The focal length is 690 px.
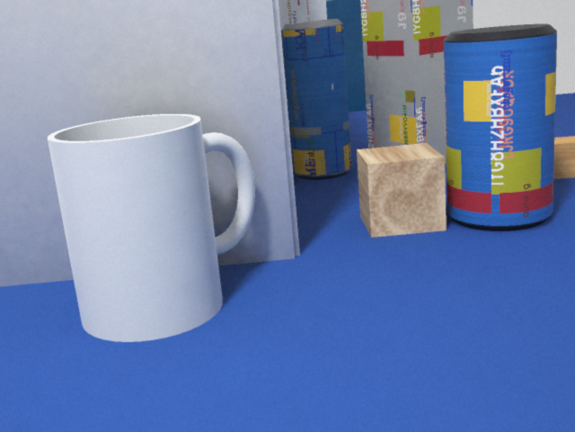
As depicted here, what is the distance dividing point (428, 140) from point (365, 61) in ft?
0.31

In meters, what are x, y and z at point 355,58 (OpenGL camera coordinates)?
(0.236, 0.550, -2.418)

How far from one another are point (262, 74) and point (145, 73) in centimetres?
6.6

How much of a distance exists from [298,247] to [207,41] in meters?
0.14

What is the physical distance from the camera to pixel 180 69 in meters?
0.39

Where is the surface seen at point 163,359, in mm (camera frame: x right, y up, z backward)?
(-57, -65, -311)

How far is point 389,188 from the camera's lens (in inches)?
17.35

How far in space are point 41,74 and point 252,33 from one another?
12.1cm

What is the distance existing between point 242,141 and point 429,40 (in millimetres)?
255

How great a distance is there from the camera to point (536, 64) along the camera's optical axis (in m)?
0.41

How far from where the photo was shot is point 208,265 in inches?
13.59

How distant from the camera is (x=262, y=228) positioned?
417 mm

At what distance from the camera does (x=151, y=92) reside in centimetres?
39.1

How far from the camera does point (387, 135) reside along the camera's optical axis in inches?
24.84

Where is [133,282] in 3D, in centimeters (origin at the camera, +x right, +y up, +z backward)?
(-7.3, -3.1, -32.2)

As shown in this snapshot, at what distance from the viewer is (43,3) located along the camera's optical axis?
1.227 feet

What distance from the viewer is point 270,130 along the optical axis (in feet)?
1.31

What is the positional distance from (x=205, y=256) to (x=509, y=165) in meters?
0.20
